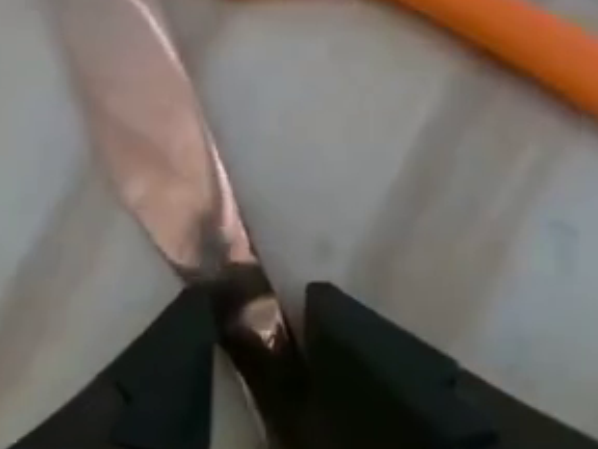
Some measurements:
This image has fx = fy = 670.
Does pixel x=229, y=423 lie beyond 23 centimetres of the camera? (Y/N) N.
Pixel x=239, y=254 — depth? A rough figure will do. ~10 centimetres.
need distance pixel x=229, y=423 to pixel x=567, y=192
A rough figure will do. ~6 centimetres.
